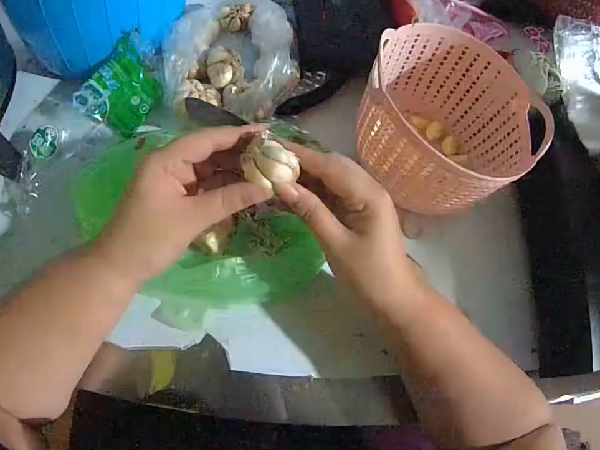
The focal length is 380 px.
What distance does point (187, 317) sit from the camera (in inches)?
12.62

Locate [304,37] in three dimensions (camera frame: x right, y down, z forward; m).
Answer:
(0.007, -0.232, 0.435)

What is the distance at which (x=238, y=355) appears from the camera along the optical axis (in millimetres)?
316

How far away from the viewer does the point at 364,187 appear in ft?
0.88

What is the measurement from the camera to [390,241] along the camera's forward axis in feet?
0.88

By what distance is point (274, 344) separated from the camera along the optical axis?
32.5 cm

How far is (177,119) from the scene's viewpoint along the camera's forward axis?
1.167 feet

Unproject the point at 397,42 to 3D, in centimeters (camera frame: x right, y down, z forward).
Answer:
(10.0, -18.3, 34.8)

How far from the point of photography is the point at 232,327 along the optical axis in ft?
1.06

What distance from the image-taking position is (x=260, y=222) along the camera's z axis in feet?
1.14

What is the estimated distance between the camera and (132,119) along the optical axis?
0.36 meters

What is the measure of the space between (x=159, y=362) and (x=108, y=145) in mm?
224

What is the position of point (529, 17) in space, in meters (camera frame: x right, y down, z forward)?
(0.306, -0.265, 0.383)
